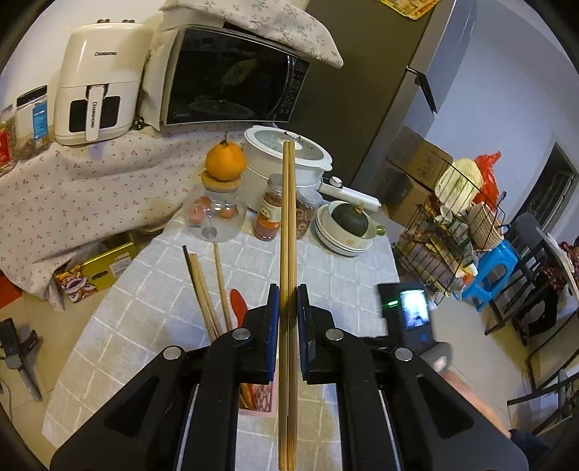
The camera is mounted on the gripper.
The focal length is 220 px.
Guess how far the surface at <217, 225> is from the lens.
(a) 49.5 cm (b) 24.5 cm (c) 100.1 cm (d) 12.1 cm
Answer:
(a) 49.5 cm
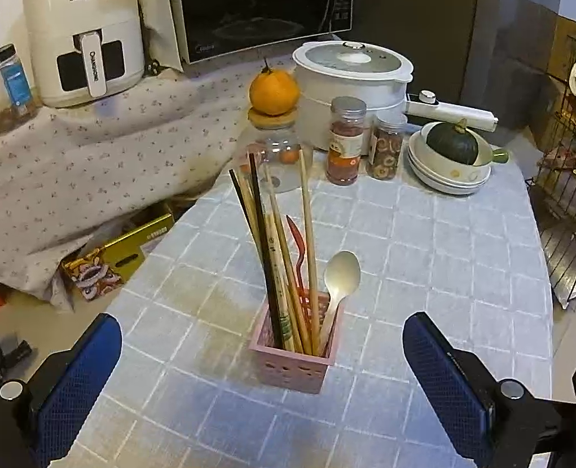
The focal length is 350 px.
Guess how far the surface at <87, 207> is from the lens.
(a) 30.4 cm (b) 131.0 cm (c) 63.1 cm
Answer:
(c) 63.1 cm
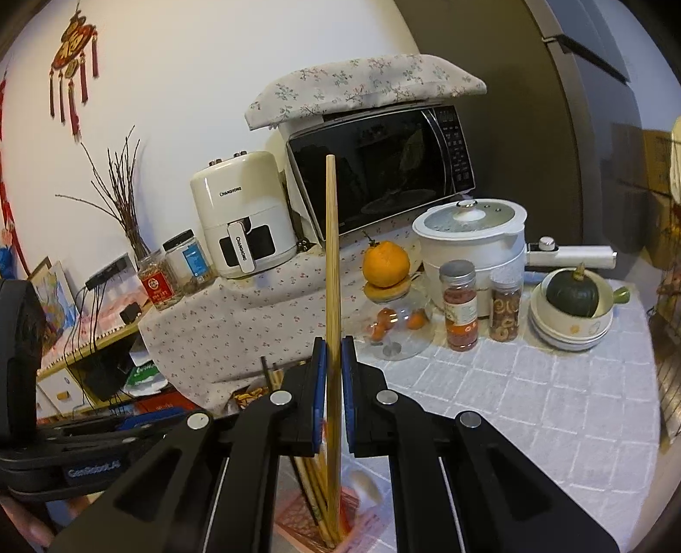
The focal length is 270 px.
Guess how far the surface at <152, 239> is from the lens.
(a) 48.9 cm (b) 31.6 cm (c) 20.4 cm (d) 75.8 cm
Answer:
(d) 75.8 cm
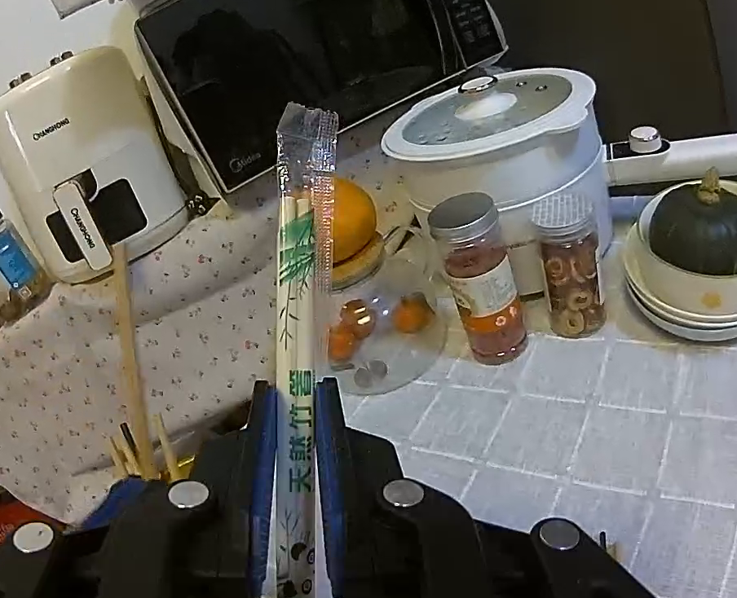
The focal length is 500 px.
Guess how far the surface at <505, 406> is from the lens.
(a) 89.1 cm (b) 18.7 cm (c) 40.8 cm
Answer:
(c) 40.8 cm
